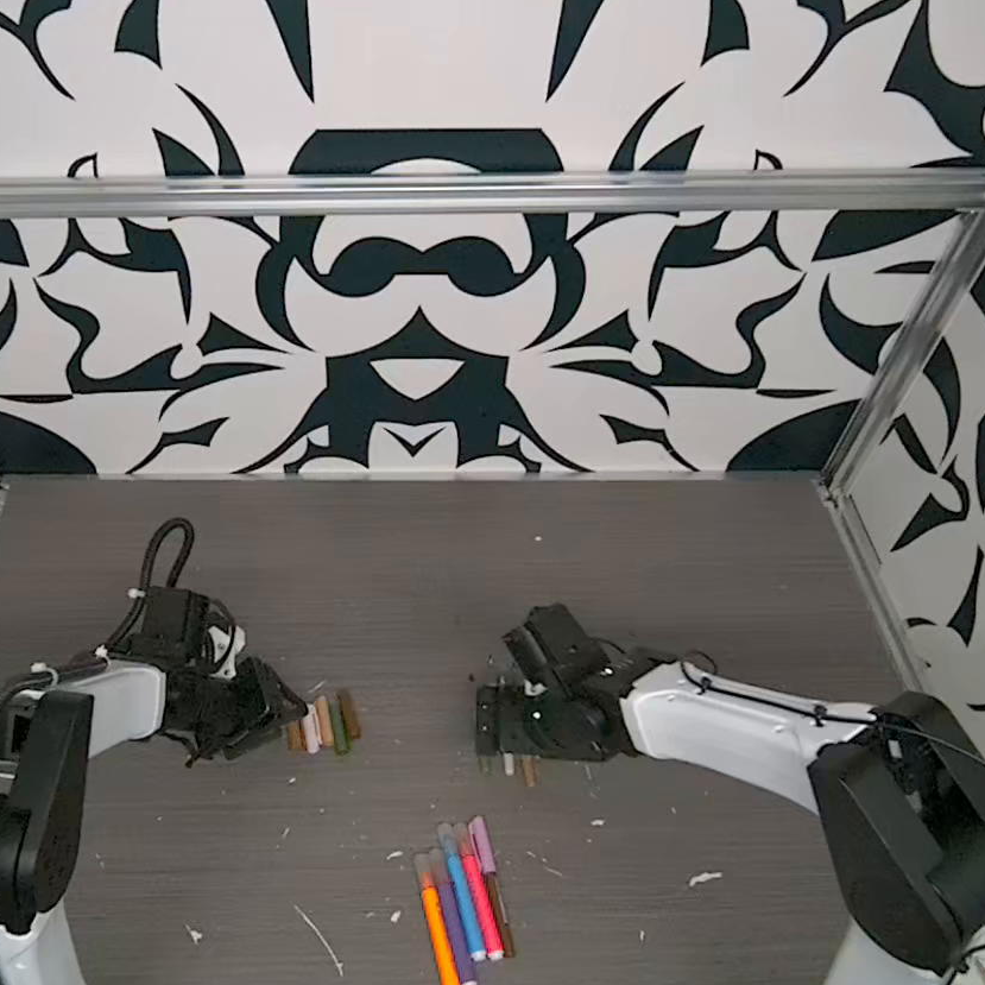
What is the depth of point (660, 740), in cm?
65.6
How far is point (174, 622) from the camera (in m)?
0.819
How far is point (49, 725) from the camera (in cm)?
52.6
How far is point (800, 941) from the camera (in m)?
0.742
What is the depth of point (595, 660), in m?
0.760
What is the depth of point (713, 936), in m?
0.840
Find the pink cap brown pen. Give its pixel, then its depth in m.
(486, 850), 0.893 m
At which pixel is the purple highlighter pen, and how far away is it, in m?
(449, 915), 0.851 m
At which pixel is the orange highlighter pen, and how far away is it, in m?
(440, 945), 0.836 m
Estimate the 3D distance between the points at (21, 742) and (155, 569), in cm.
33.3
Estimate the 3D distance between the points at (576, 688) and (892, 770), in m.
0.232
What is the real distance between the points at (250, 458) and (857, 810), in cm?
93.2
